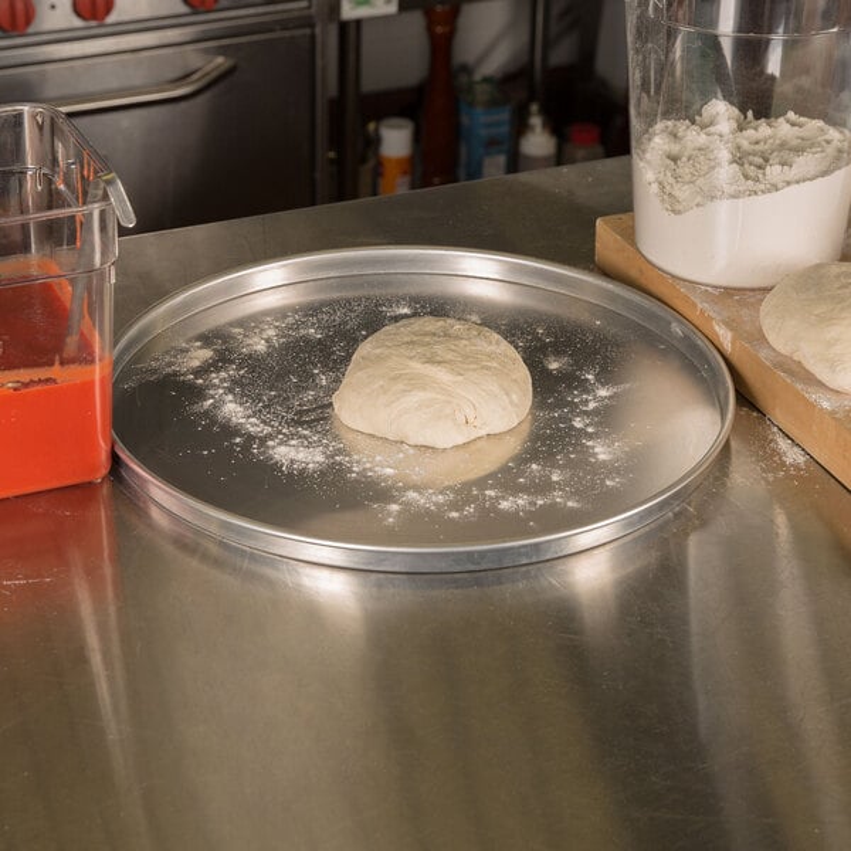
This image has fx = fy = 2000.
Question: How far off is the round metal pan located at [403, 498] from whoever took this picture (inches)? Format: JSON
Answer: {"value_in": 48}

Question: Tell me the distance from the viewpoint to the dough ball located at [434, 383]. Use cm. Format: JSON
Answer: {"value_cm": 130}

